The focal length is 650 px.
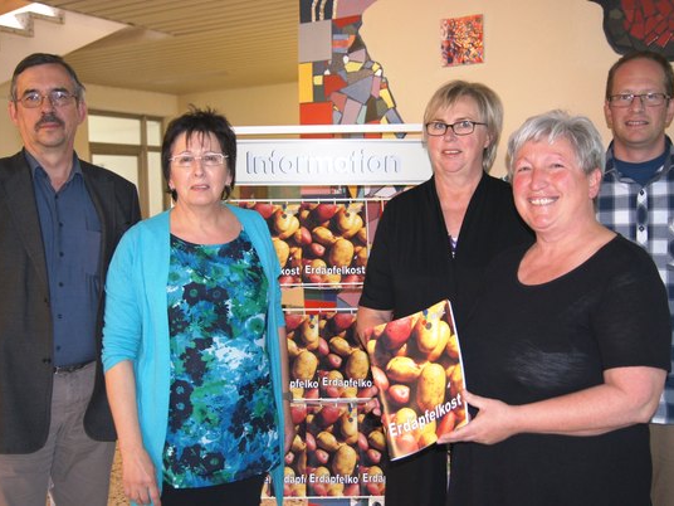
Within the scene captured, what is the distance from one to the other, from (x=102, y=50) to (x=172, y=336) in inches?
305

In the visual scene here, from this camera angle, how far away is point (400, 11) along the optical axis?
10.9 ft

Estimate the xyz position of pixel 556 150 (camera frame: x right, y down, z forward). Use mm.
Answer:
(477, -223, 1407)

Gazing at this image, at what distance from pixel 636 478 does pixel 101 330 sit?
141cm

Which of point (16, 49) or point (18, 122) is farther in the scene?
point (16, 49)

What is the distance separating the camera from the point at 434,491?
190 centimetres

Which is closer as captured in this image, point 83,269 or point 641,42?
point 83,269

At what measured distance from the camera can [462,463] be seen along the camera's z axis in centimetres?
155

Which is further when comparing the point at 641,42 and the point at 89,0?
the point at 89,0

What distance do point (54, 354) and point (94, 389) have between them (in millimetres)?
172

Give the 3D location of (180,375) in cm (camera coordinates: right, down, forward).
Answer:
(-42, 33, 174)

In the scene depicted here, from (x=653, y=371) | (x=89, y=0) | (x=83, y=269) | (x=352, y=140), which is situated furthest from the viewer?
(x=89, y=0)

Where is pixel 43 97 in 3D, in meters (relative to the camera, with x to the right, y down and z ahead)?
(-0.92, -0.49, 2.05)

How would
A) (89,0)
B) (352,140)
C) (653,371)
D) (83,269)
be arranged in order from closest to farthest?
(653,371) < (83,269) < (352,140) < (89,0)

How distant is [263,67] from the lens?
1027 centimetres

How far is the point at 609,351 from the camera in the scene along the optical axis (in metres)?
1.25

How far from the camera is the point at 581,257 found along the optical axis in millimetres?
1363

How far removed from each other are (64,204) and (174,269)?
0.58 metres

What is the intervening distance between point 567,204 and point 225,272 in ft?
3.00

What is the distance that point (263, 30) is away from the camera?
7.74 m

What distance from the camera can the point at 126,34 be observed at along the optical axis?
7790 mm

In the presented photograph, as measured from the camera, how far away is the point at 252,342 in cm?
182

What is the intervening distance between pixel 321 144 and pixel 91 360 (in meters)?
1.20
